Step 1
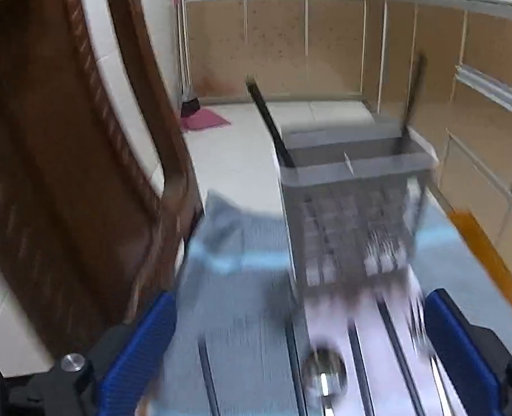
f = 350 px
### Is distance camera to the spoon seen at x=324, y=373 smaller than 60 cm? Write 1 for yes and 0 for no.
1

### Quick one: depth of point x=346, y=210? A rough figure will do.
30 cm.

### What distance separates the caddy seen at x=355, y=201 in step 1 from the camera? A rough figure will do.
29 cm.

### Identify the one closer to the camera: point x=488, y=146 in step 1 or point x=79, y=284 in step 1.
Point x=79, y=284 in step 1.

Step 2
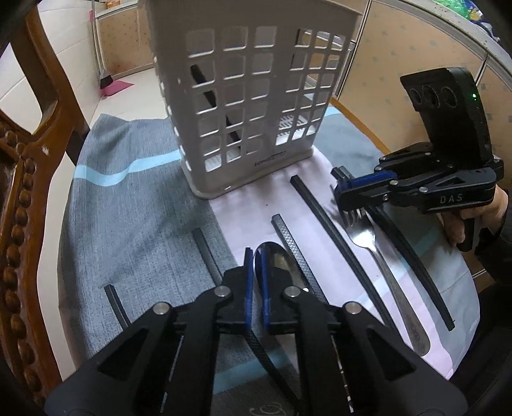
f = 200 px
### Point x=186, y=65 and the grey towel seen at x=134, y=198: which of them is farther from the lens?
The grey towel seen at x=134, y=198.

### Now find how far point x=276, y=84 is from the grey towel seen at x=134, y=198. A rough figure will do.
15 cm.

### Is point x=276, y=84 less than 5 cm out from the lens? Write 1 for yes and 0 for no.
0

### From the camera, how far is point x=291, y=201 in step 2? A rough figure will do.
17 cm.

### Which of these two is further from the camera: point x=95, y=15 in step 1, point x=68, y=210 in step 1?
Point x=95, y=15 in step 1.

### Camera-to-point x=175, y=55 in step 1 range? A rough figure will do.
175 cm.

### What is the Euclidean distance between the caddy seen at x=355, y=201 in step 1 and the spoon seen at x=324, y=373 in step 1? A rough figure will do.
15 cm.

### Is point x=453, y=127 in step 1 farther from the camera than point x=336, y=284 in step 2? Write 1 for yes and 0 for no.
1

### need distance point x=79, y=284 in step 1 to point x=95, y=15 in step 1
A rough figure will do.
102 cm.

